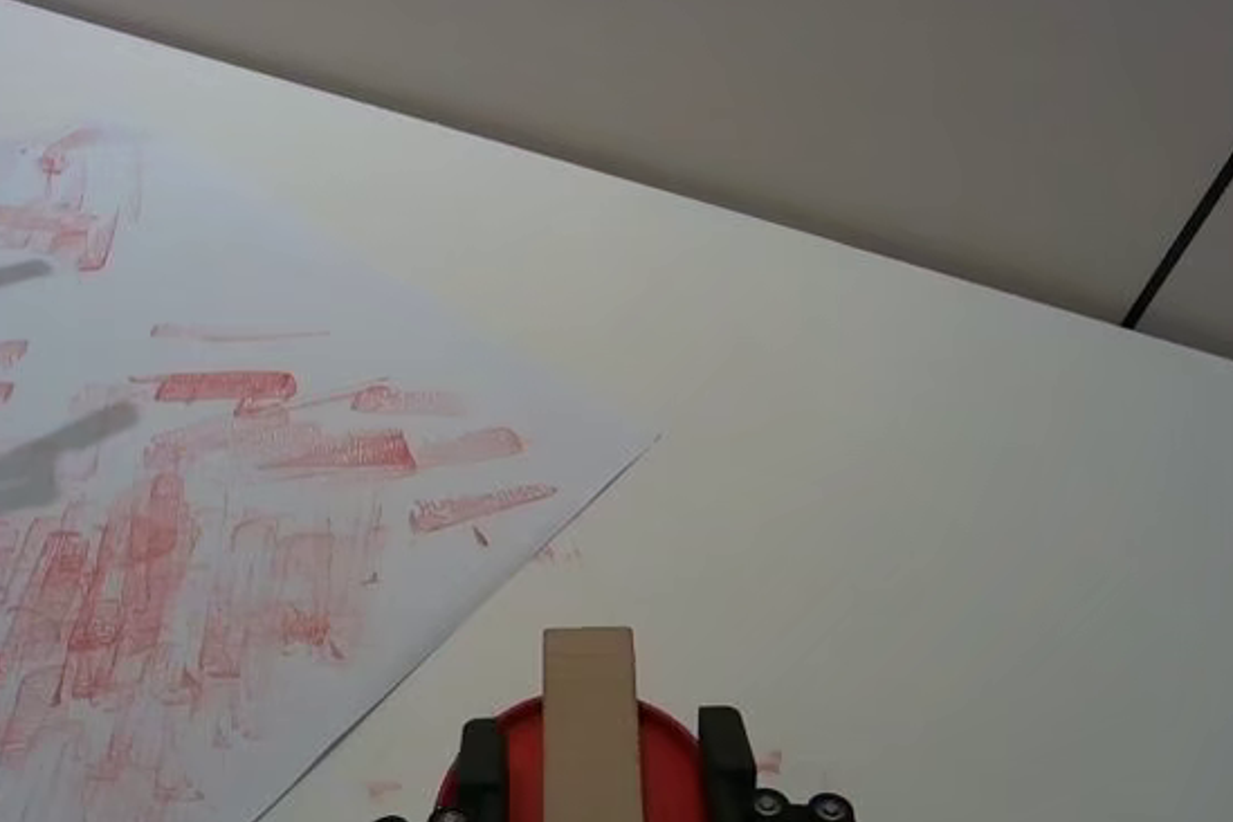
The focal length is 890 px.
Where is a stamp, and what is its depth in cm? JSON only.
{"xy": [594, 766], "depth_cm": 15.3}
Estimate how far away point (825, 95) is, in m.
0.324
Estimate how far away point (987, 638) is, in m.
0.234
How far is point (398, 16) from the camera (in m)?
0.368
